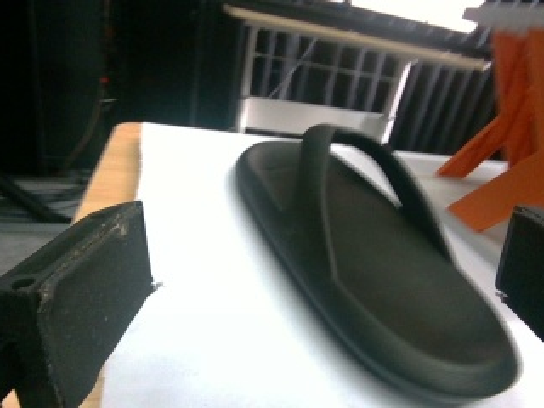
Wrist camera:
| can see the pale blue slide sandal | nope |
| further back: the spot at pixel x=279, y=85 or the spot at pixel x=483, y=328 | the spot at pixel x=279, y=85 |
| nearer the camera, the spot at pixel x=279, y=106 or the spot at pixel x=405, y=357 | the spot at pixel x=405, y=357 |
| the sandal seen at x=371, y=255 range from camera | 22 centimeters |
